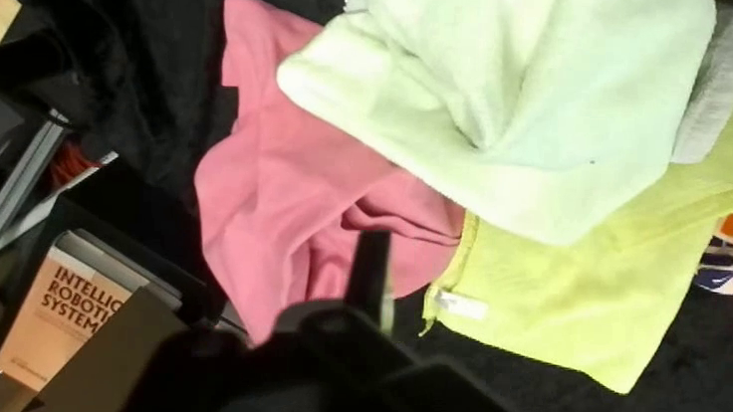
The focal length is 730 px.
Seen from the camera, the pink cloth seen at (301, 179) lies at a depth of 41.5 centimeters.
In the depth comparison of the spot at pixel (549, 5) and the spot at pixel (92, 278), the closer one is the spot at pixel (549, 5).
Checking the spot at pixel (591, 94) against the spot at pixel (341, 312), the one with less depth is the spot at pixel (341, 312).
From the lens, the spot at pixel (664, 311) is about 46.0 centimeters away.
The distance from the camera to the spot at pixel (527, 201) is 33.1 centimeters.
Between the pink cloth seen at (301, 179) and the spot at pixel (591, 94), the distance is 17.5 centimeters.
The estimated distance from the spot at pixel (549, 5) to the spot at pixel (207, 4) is 24.3 centimeters.
